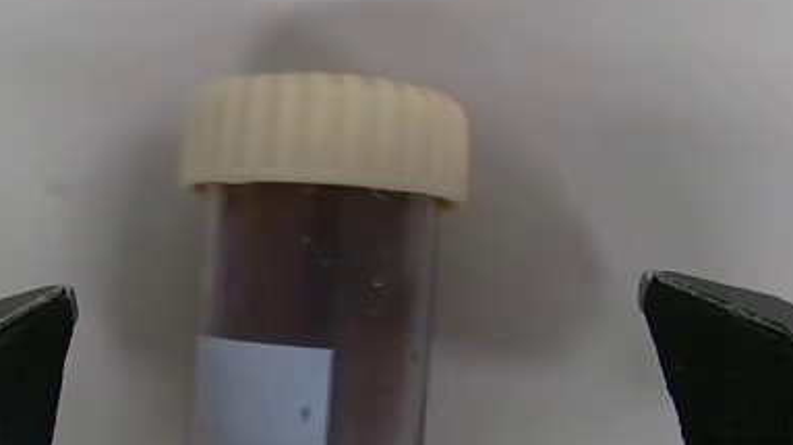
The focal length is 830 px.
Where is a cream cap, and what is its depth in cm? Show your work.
Pixel: (315, 129)
Endpoints: (186, 125), (467, 142)
Apparent span = √((467 - 186)² + (142 - 125)²) = 282 px
True span ≈ 3.3 cm
Distance from the camera = focal length × true span / apparent span = 830 × 3.3 / 282 = 9.7 cm
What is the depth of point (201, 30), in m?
0.11
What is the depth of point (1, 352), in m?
0.08
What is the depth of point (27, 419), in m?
0.08
